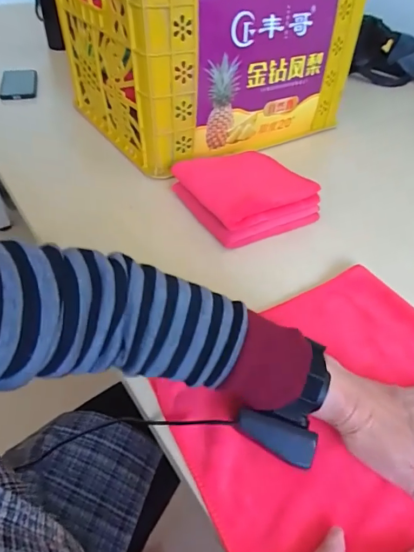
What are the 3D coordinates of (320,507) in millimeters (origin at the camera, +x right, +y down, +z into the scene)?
(90, 181, 333)

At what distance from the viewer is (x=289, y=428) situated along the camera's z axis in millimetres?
344

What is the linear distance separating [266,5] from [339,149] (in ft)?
2.491

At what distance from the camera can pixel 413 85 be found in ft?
3.807

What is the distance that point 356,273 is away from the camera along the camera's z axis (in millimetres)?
526

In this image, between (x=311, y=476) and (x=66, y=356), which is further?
(x=311, y=476)

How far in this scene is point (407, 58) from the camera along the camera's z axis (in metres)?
1.216

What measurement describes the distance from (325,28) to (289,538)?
78.4 cm

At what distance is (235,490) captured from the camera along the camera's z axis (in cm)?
34.3

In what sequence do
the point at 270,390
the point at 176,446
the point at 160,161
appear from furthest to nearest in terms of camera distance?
1. the point at 160,161
2. the point at 176,446
3. the point at 270,390

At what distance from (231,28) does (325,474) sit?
58.9 cm

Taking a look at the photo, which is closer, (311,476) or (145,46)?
(311,476)

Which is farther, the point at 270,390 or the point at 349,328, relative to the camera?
the point at 349,328

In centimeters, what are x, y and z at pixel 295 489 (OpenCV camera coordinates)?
(7.2, 17.1, 34.2)

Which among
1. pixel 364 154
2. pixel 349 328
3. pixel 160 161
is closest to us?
pixel 349 328

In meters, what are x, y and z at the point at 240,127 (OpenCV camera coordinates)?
(0.061, -0.273, 0.745)

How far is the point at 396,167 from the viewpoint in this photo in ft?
4.312

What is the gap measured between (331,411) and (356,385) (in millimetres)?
31

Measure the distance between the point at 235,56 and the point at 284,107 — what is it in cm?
17.5

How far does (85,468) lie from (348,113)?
1184mm

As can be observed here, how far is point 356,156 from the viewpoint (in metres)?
1.336

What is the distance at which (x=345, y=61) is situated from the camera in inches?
32.22

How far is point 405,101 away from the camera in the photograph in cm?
117.1
